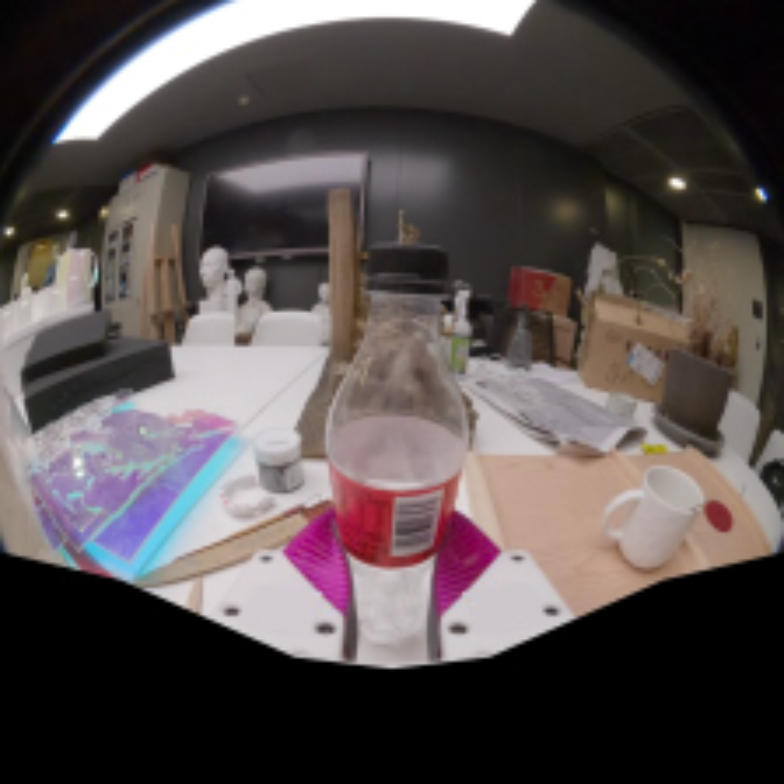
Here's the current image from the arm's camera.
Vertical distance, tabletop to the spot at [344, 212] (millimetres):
339
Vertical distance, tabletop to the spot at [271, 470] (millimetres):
31
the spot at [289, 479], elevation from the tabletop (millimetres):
17
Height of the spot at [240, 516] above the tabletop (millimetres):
0
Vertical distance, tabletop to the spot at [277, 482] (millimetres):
15
